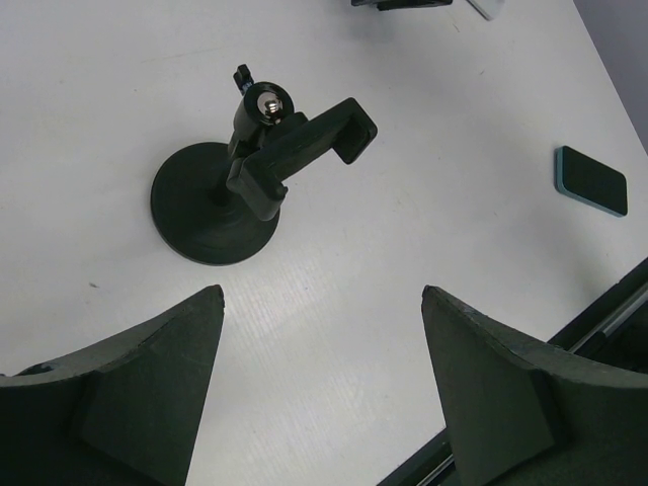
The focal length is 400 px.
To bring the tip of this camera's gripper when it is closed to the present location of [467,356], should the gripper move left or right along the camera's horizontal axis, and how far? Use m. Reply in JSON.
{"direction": "right", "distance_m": 0.038}

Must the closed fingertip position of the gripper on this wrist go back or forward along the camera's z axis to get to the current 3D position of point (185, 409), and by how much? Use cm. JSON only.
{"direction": "back", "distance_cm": 3.7}

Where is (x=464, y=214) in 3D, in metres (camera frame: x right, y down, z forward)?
(0.163, -0.042, 0.468)

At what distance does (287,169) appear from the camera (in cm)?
19.6

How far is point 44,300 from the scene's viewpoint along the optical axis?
0.294 metres

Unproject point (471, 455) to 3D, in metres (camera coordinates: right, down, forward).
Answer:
(0.037, 0.052, 0.100)

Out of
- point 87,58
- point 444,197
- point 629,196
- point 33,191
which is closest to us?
point 33,191

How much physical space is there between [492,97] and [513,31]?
133 mm

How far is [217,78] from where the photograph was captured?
381 millimetres

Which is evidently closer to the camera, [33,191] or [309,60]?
[33,191]

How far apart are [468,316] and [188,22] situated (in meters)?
0.401

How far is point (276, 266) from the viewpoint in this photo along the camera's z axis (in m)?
0.368

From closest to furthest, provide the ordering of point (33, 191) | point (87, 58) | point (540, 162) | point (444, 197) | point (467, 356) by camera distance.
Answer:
point (467, 356)
point (33, 191)
point (87, 58)
point (444, 197)
point (540, 162)

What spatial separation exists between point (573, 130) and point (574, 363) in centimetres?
63.0

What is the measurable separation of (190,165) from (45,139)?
0.370 ft

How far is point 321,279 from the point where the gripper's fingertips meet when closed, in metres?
0.233

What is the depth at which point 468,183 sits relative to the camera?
47.9 centimetres

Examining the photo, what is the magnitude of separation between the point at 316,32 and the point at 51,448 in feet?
1.524

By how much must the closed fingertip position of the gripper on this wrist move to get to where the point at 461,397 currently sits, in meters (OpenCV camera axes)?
(0.038, 0.023, -0.043)

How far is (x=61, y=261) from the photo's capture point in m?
0.303

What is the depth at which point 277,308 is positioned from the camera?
1.185 feet

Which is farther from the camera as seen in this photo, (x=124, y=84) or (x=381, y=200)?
(x=381, y=200)

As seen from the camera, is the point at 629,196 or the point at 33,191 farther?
the point at 629,196

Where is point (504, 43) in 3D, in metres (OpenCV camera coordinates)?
(0.254, -0.294, 0.560)

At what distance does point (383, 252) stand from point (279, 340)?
0.141 metres

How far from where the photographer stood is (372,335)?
1.286 feet

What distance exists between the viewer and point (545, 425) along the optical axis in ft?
0.215
